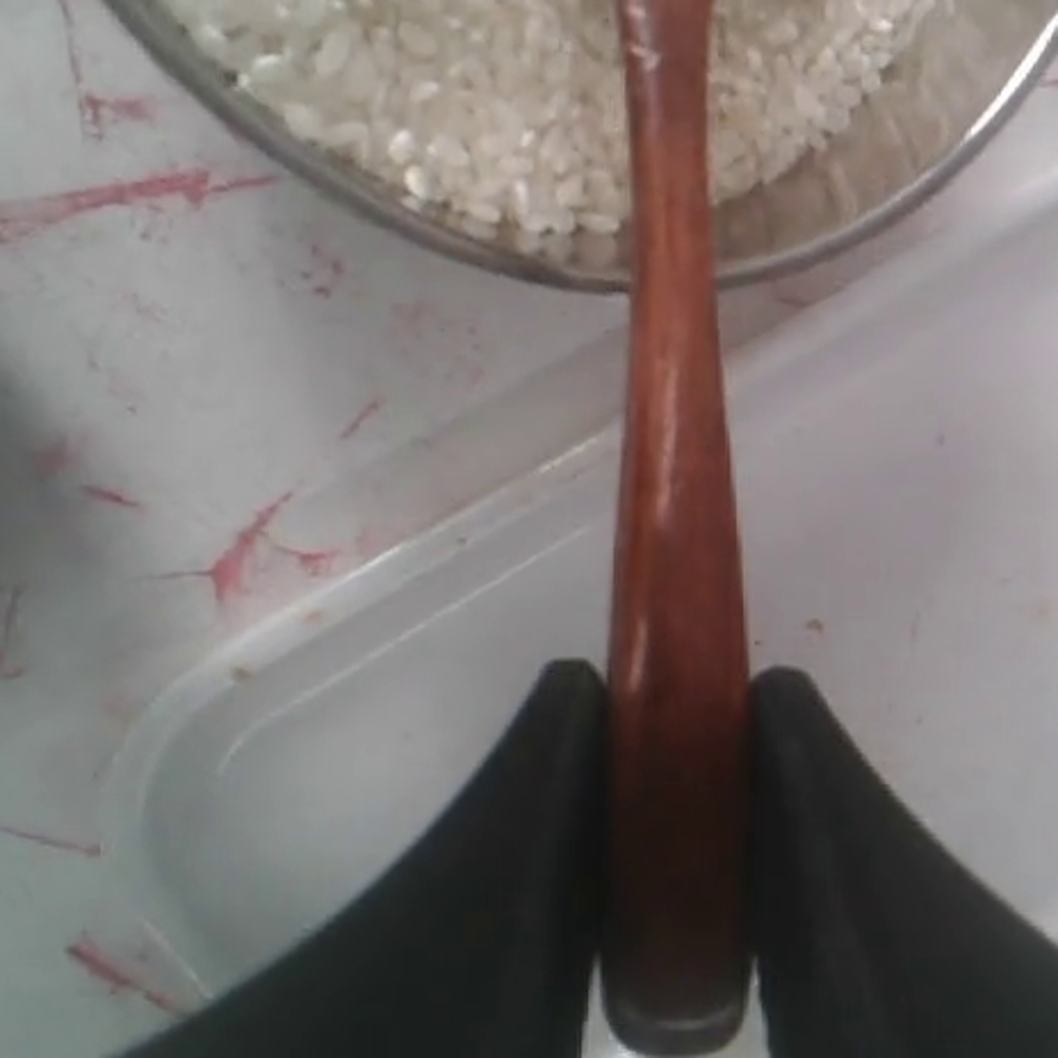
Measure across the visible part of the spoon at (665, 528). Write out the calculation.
Physical span ≈ 1.2 cm
Edge pixels: (619, 528), (738, 529)
Span in the image = √((738 - 619)² + (529 - 528)²) = 119 px
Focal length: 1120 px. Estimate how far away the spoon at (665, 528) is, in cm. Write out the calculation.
Distance = focal length · physical span / span in the image = 1120 · 1.2 / 119 = 11.3 cm
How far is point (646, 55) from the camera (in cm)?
11.9
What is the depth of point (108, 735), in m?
0.194
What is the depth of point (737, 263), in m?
0.148
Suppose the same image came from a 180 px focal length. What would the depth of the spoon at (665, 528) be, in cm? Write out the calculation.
Distance = focal length · physical span / span in the image = 180 · 1.2 / 119 = 1.8 cm
